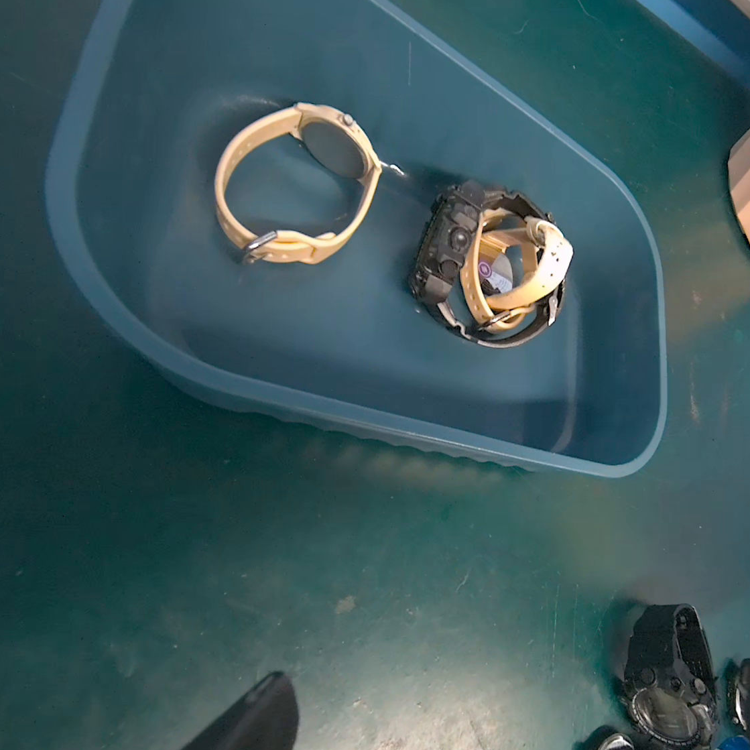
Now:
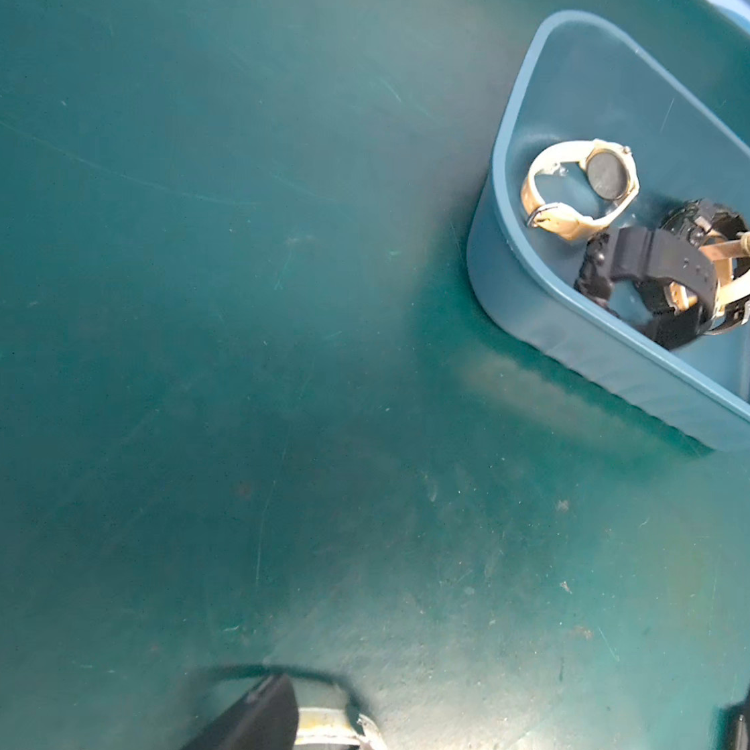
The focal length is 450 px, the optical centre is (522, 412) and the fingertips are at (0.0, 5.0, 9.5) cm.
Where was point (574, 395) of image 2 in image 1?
[347, 454]
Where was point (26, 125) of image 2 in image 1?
out of view
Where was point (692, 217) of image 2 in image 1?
[449, 214]
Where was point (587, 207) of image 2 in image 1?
[327, 195]
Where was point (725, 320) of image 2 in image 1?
[534, 318]
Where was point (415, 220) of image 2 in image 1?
[22, 266]
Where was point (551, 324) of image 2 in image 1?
[264, 407]
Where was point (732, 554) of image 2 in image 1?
[573, 577]
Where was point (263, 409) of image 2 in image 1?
out of view
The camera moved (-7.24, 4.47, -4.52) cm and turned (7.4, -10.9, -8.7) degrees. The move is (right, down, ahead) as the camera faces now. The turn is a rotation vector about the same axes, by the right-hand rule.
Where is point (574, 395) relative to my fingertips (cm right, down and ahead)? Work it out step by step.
In image 1: (347, 454)
Lens distortion: small
Without the rotation = (347, 454) rotated by (-7.4, 10.9, 8.7) degrees = (429, 490)
Shift in x = 429 − 574 = -145 px
Pixels from centre = 429 − 522 = -93 px
Depth = (focal length × move right − pixels from centre × move ahead) / shift = (450 × (-7.24) − (-93) × (-4.52)) / (-145) = (-3258 − 420.36) / (-145) = -3678.36 / (-145) = 25.4 cm
Right of the camera = (x − centre x) × depth / focal length = (574 − 522) × 25.4 / 450 = 2.9 cm
Down from the camera = (y − centre y) × depth / focal length = (395 − 412) × 25.4 / 450 = -1.0 cm
From the fingertips = (right, down, depth) − fingertips = (2.9, -1.0, 25.4) − (0.0, 5.0, 9.5) = (2.9, -6.0, 15.9) cm
Between the fingers? no
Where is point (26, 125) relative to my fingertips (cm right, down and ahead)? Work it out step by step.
In image 1: out of view, so can't triangulate
Estimated depth ≈ 16.5 cm
Right of the camera ≈ -18.2 cm
Down from the camera ≈ -10.0 cm
From the fingertips = (right, down, depth) − fingertips = (-18.2, -10.0, 16.5) − (0.0, 5.0, 9.5) = (-18.2, -15.0, 7.0) cm
Between the fingers? no
